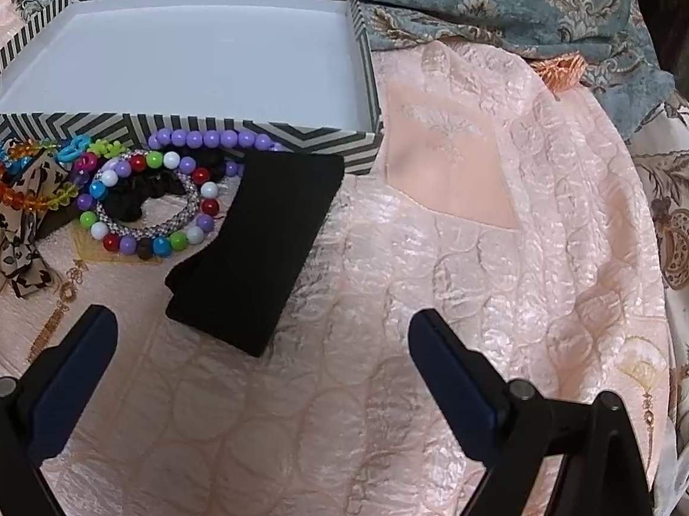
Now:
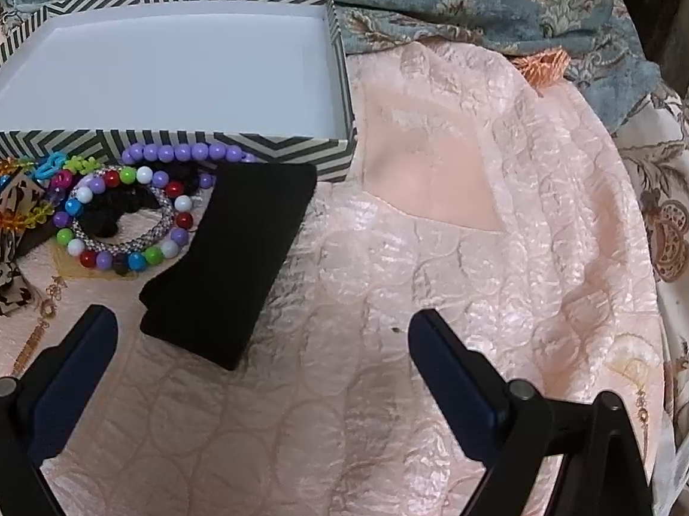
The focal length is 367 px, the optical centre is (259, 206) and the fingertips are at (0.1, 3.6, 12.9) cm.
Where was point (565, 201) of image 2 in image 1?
[580, 203]
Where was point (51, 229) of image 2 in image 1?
[73, 212]
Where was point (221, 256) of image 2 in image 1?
[248, 242]
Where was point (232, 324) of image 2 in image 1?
[258, 312]
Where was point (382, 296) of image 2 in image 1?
[403, 288]
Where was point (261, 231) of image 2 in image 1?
[288, 220]
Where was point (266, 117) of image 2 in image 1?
[292, 106]
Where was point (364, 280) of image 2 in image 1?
[387, 271]
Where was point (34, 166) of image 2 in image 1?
[57, 149]
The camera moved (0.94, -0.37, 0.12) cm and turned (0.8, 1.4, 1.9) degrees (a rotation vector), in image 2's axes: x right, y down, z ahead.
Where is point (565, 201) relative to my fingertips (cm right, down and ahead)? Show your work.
Match in image 1: (580, 203)
Lens distortion: too large to triangulate
Depth ~ 20.5 cm
Right of the camera ~ 23.0 cm
Down from the camera ~ -0.4 cm
From the fingertips = (right, down, depth) - fingertips = (23.0, -0.4, 20.5) - (0.1, 3.6, 12.9) = (22.9, -4.0, 7.6) cm
Between the fingers? no
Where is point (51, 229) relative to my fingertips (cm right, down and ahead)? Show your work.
Match in image 1: (73, 212)
Lens distortion: too large to triangulate
Depth ~ 18.2 cm
Right of the camera ~ -11.7 cm
Down from the camera ~ 1.3 cm
From the fingertips = (right, down, depth) - fingertips = (-11.7, 1.3, 18.2) - (0.1, 3.6, 12.9) = (-11.8, -2.3, 5.3) cm
Between the fingers? no
